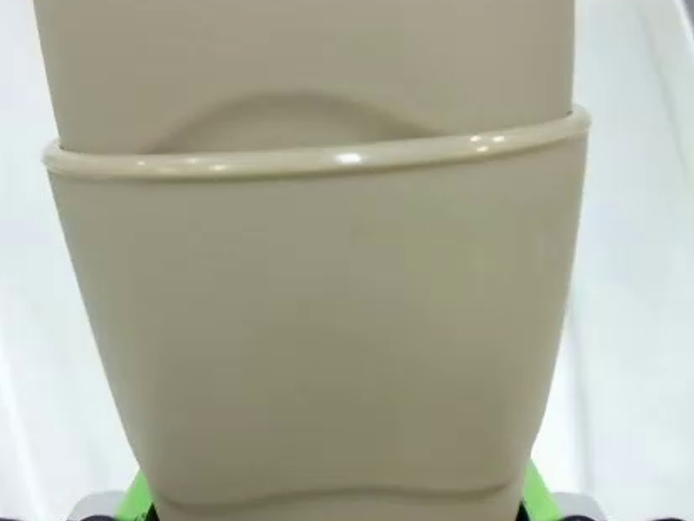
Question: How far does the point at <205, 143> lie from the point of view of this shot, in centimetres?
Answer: 5.9 centimetres

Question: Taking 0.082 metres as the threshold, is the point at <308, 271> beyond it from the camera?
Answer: No

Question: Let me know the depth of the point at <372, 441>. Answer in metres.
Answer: 0.073 metres

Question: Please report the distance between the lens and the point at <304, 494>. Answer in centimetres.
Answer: 7.7 centimetres

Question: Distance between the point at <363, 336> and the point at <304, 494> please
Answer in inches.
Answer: 1.1 inches

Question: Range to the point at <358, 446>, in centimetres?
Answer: 7.3 centimetres

